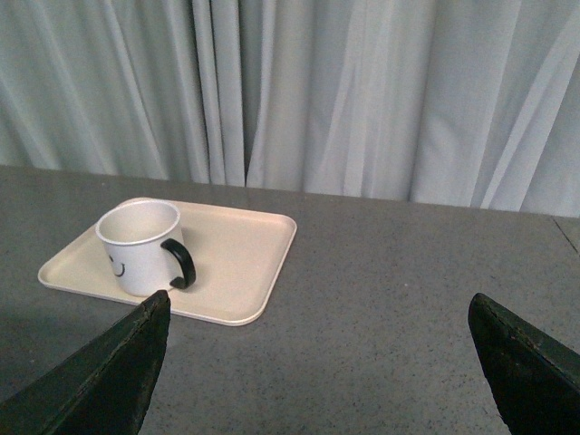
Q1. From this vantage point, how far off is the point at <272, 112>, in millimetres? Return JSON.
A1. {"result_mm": 599}

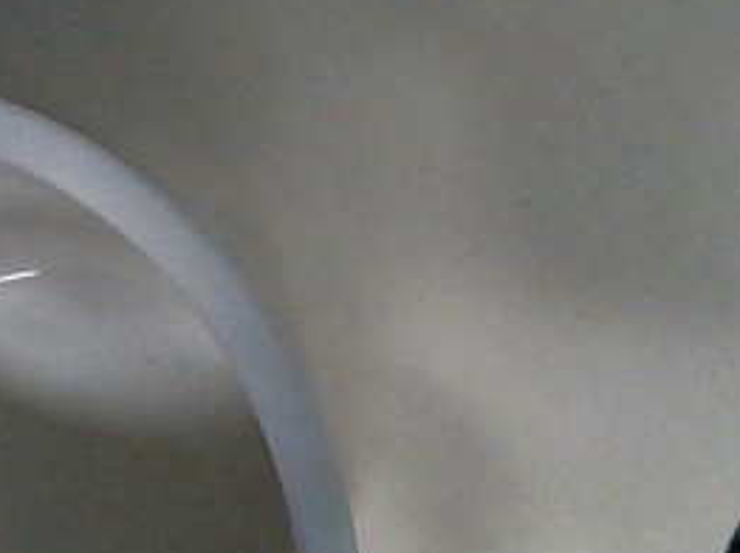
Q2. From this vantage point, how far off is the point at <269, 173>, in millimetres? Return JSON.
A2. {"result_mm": 178}

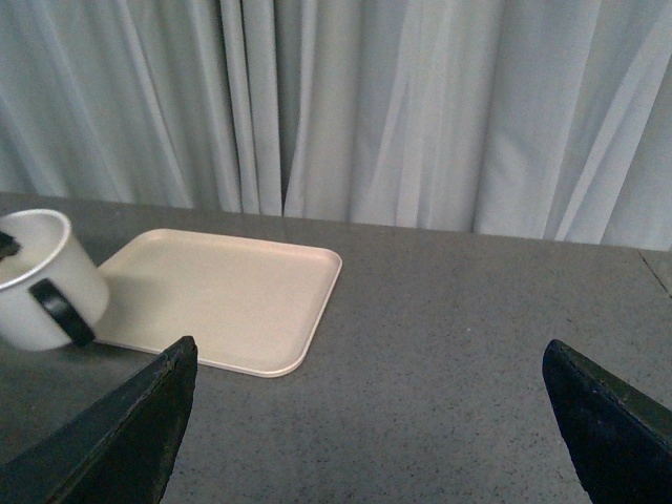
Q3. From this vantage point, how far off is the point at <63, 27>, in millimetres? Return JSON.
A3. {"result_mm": 592}

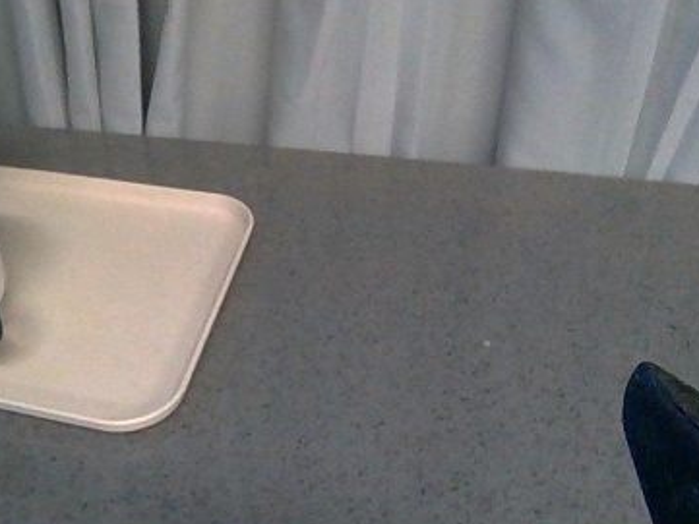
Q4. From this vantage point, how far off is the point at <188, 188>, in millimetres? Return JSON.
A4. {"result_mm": 601}

